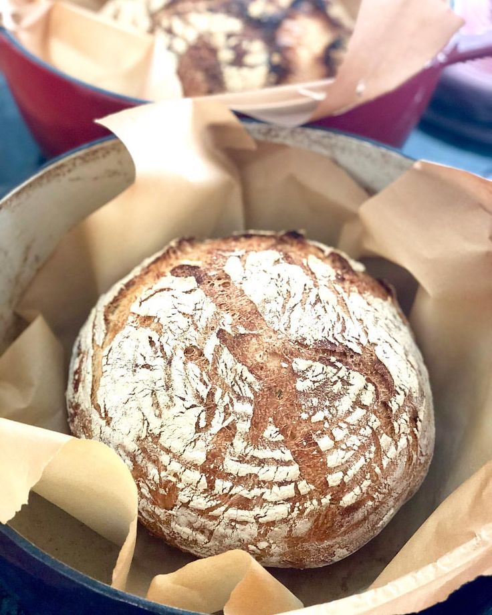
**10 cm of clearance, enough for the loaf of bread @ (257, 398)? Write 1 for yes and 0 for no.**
0

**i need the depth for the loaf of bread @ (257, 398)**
Around 54.0 cm.

